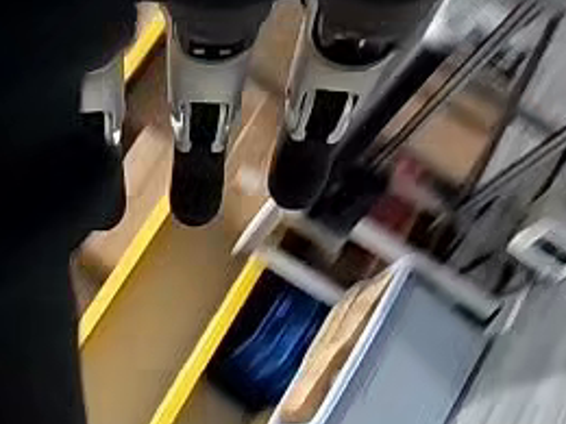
<question>Are the camera and the spot at pixel [364, 396] separated by more than 100 centimetres? Write 1 for yes and 0 for no.</question>
<answer>1</answer>
<question>How far is the spot at pixel [212, 57] from me, looking through this camera?</question>
<answer>12.7 centimetres</answer>
<question>camera to the spot at pixel [297, 116] distance pls</question>
<answer>15.9 centimetres</answer>
<question>How far does the spot at pixel [364, 396] sit from the spot at pixel [212, 57]?</question>
<answer>121.1 centimetres</answer>
